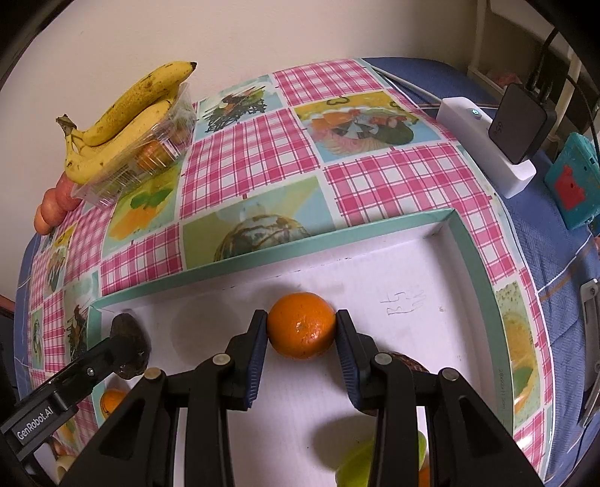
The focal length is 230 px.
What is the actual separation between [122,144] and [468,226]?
1.076 ft

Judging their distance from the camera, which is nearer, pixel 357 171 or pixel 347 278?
pixel 347 278

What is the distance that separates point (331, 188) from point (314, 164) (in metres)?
0.03

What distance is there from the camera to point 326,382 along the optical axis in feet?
0.38

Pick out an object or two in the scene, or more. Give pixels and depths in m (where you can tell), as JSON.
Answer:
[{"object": "green fruit", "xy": [360, 464]}, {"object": "orange", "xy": [302, 325], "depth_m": 0.103}, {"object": "shallow white tray", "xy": [480, 271], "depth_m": 0.099}]

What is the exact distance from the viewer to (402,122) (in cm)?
17.3

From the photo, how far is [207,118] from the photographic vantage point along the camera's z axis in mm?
248

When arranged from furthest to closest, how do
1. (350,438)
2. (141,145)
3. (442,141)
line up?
(141,145) → (442,141) → (350,438)

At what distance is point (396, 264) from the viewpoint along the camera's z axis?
0.438ft

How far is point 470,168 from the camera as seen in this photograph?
0.14 metres

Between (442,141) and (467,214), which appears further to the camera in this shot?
(442,141)

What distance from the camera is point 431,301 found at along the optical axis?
4.78 inches

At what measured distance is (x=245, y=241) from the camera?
156 mm

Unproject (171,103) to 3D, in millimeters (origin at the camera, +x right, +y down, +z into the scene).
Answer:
(-144, -173, 187)

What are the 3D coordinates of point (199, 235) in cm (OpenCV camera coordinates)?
(-7.6, -1.7, 16.4)

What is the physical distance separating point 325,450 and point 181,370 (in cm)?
10.8

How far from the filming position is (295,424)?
0.11 metres

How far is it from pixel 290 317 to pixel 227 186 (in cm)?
12.3
